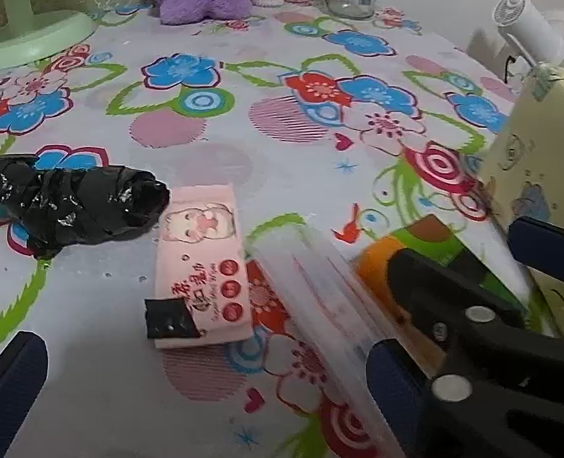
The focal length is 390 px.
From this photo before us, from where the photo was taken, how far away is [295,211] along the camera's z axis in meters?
0.21

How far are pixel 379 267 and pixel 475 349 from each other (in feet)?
0.28

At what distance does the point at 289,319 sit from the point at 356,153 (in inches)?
5.26

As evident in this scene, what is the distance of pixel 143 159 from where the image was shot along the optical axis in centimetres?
22.8

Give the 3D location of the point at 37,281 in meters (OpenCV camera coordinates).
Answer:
(-0.116, 0.026, 0.159)

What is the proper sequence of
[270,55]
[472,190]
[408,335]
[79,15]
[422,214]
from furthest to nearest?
[79,15] → [270,55] → [472,190] → [422,214] → [408,335]

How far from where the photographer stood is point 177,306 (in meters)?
0.15

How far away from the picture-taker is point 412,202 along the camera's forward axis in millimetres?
226

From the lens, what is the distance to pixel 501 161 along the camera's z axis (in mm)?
205

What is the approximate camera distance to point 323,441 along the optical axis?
0.13 meters

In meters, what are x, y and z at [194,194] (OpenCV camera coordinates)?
(-0.046, -0.018, 0.203)

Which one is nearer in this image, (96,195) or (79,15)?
(96,195)

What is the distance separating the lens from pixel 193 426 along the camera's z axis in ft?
0.42

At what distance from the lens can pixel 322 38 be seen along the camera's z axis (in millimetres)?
411

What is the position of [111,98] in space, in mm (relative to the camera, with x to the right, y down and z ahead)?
(-136, -108, 282)

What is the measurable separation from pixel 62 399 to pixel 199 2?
443 mm

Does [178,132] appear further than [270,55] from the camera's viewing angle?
No

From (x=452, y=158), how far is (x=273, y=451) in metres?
0.23

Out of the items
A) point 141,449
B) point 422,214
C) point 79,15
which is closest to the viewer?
point 141,449

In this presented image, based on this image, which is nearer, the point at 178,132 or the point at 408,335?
the point at 408,335

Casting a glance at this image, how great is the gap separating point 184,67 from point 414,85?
0.721 feet

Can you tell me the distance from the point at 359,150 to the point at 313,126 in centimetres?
3.8

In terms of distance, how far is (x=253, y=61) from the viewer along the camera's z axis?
1.133 ft
